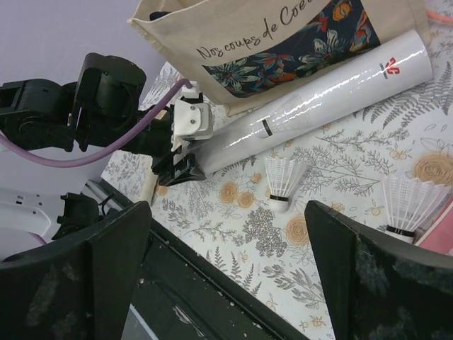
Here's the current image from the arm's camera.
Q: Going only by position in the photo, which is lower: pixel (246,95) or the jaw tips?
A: the jaw tips
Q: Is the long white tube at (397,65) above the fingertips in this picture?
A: yes
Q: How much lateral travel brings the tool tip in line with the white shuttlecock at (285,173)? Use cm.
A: 8.0 cm to the right
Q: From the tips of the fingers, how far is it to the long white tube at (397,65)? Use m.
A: approx. 0.311 m
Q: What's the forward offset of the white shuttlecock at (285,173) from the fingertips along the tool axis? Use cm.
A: approx. 16.4 cm
